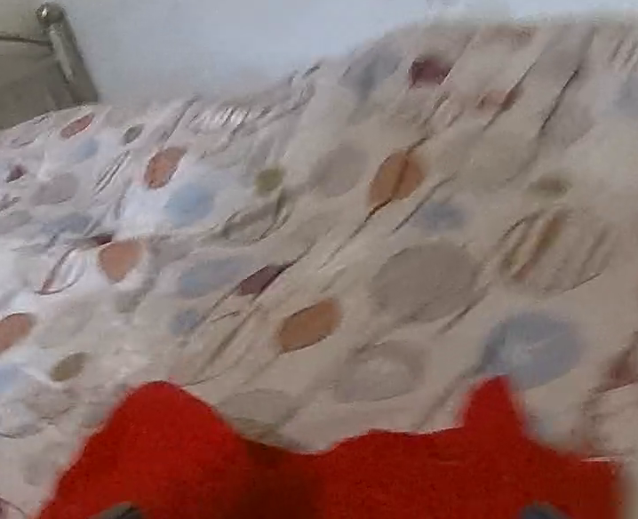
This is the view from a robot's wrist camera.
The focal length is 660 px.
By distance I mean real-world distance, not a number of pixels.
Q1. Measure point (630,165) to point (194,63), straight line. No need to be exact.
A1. About 1.56 m.

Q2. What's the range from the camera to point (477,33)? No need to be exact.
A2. About 0.70 m.

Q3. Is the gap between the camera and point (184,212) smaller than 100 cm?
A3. Yep.

